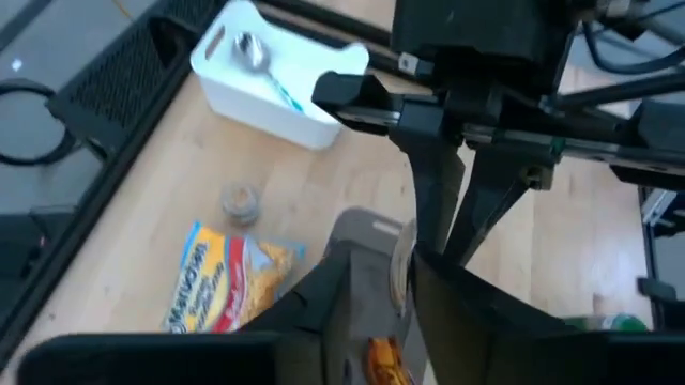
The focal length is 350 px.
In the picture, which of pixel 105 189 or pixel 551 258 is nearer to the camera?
pixel 105 189

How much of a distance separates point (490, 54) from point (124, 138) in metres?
0.433

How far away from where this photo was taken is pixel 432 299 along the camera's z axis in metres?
0.084

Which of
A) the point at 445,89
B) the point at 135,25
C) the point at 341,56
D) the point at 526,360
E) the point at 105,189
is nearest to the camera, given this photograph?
the point at 526,360

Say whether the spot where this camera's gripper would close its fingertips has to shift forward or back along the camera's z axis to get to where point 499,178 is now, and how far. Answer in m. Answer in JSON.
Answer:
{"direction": "forward", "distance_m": 0.041}

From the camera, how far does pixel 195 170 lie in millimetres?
432

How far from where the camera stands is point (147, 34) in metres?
0.816

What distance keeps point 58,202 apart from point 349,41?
118.2 cm

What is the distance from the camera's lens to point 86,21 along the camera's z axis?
57.47 inches

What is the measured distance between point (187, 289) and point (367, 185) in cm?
25.1

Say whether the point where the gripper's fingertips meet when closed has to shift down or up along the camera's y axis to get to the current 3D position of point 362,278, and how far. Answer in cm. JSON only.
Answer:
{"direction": "down", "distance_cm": 8.1}

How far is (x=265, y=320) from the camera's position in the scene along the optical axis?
62 millimetres

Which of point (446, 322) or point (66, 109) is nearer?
point (446, 322)

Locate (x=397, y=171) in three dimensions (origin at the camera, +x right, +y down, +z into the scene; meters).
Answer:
(0.074, -0.034, 0.489)

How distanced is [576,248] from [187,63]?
60.7 cm

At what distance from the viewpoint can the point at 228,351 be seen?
0.035 meters

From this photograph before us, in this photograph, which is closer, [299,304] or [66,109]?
[299,304]

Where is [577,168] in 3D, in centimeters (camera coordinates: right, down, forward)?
(37.5, -4.5, 55.6)

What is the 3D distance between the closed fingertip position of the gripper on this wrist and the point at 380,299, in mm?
325

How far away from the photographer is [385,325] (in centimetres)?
40.4

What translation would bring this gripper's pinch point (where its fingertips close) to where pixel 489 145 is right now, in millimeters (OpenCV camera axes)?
(52, -41, 39)

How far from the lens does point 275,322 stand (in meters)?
0.061

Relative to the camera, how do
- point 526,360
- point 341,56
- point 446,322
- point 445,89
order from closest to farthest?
point 526,360
point 446,322
point 445,89
point 341,56

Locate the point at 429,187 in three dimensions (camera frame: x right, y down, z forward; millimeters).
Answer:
(41, -4, 167)

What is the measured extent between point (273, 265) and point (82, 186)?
119.3 cm

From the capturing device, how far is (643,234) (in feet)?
1.736

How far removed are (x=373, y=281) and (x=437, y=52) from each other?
33.5cm
